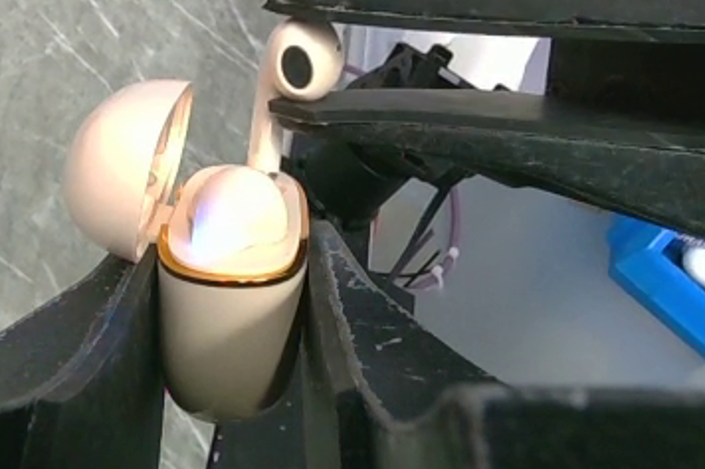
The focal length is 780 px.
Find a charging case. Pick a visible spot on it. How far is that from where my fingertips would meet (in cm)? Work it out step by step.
Where the fingertips would meet: pixel (241, 235), depth: about 14.9 cm
Charging case: pixel (228, 311), depth: about 10.7 cm
Forward = object depth - fingertip depth = 10.7 - 14.9 = -4.2 cm
Right of the fingertips: about 0.0 cm
Down from the fingertips: about 0.6 cm
Straight-line distance = sqrt(forward^2 + right^2 + down^2) = sqrt((-4.2)^2 + 0.0^2 + 0.6^2) = 4.2 cm
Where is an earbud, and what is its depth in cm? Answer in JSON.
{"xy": [303, 58], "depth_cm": 13.2}
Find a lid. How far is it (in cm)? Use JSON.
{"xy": [127, 147], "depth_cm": 10.8}
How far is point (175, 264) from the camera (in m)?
0.109
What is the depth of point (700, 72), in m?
0.152
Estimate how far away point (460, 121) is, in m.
0.129
